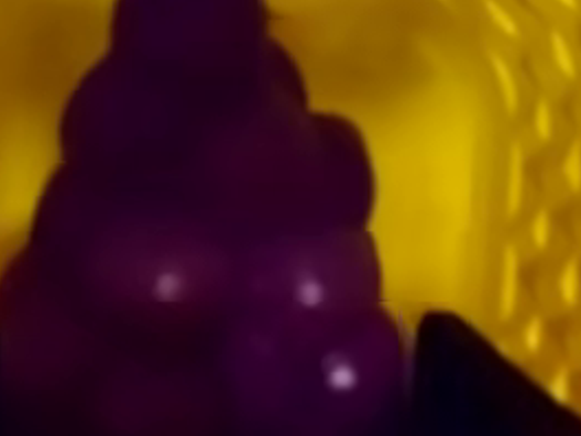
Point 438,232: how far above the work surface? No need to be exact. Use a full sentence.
Relative to the work surface, the height of point 438,232 is 0 mm.
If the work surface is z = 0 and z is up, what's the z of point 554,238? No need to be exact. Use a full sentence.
Measured up from the work surface, point 554,238 is at 27 mm.
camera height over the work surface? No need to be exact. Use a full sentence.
The camera is 221 mm above the work surface.
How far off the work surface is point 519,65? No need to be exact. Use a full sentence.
Measured up from the work surface, point 519,65 is at 23 mm.
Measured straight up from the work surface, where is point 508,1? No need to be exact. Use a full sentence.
Point 508,1 is 32 mm above the work surface.
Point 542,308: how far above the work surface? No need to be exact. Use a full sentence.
Measured up from the work surface, point 542,308 is at 25 mm.
